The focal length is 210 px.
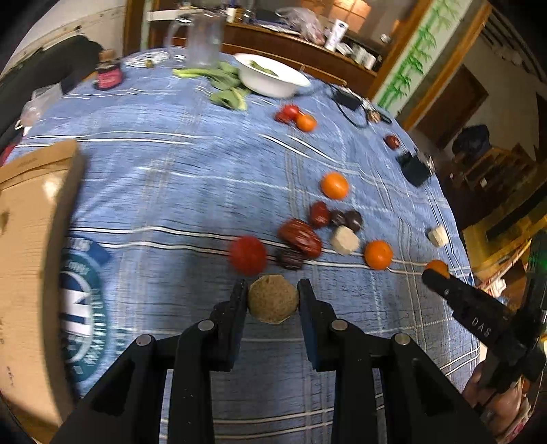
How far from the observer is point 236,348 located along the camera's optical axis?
74 millimetres

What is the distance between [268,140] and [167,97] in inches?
7.82

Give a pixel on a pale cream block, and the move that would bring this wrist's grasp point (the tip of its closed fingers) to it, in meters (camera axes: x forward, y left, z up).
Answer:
(345, 240), offset (0.070, -0.073, 0.024)

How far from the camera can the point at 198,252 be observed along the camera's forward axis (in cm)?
16.6

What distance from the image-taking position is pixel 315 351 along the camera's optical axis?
6.9 centimetres

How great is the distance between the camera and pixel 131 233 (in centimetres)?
15.4

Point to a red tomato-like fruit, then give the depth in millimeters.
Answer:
[247, 254], 155 millimeters

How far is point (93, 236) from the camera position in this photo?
13.9cm

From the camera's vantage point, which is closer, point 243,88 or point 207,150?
point 207,150

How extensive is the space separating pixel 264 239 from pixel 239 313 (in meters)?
0.104

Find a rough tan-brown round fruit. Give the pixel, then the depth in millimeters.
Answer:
[272, 300], 105 millimeters

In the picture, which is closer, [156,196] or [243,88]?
[156,196]

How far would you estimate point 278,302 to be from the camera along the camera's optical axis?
0.105 metres

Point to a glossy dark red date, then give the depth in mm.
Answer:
[300,237], 178 mm

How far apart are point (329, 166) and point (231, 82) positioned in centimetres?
23.9

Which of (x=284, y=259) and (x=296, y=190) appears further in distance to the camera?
(x=296, y=190)

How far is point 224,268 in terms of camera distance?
6.57 inches

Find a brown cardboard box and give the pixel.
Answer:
[31,238]

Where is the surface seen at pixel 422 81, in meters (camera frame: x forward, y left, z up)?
(0.646, -0.752, 0.746)

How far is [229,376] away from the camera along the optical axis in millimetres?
125

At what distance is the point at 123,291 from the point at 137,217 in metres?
0.068

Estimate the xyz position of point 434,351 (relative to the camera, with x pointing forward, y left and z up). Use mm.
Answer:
(177, -210, -157)
